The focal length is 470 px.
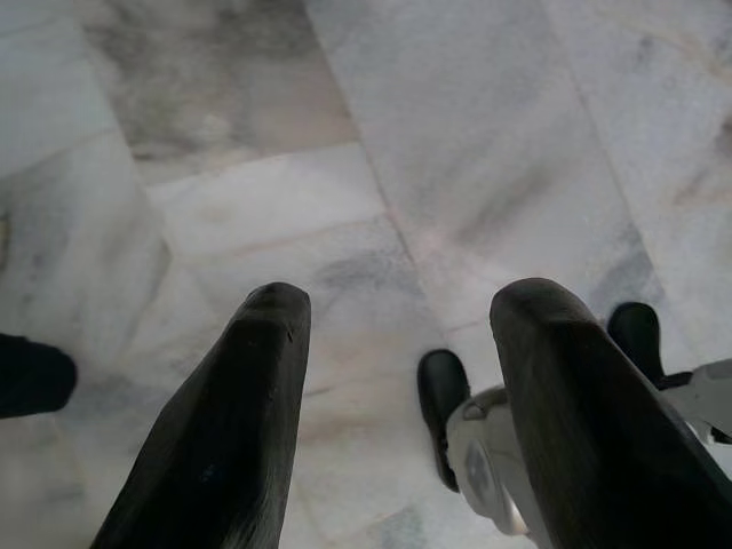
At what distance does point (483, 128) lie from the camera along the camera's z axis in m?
0.664

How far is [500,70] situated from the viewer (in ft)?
2.186

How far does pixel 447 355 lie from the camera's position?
0.640m

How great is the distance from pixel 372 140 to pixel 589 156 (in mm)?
311

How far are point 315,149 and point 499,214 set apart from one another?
279mm

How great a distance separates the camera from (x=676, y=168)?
2.188 feet

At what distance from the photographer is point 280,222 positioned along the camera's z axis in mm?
672

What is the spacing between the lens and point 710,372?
1.447ft

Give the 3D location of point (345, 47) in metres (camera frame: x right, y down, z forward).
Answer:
(-0.036, -0.327, 0.670)

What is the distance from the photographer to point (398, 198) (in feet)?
2.178

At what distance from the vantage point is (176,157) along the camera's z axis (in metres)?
0.683

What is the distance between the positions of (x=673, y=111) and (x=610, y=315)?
30.8 centimetres

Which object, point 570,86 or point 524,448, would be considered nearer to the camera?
point 524,448

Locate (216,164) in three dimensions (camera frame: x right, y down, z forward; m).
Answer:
(-0.225, -0.161, 0.679)

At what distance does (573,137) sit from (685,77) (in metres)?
0.188

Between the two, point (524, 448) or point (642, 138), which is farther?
point (642, 138)

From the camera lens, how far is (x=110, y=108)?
695mm

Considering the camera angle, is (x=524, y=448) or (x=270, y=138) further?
(x=270, y=138)

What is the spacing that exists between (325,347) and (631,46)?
61.9 centimetres

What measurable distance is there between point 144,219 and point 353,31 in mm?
410

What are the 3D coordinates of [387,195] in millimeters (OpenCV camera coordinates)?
(23, -113, 665)
